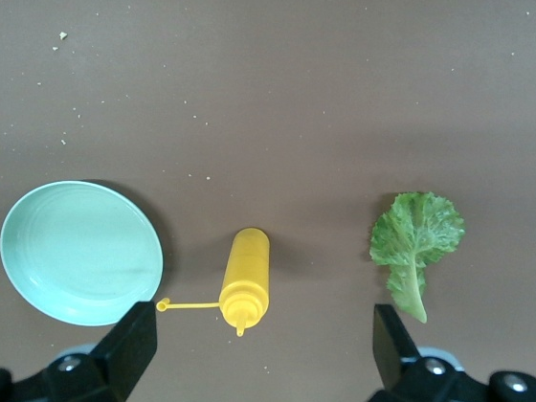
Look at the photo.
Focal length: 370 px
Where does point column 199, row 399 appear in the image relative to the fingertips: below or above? below
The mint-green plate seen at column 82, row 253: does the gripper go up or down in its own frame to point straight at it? down
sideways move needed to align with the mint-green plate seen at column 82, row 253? left by 259 millimeters
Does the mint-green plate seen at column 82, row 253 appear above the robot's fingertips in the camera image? yes
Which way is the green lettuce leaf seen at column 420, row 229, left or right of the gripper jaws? right
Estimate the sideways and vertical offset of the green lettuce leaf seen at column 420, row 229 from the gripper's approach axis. right by 175 millimeters and down by 40 millimeters
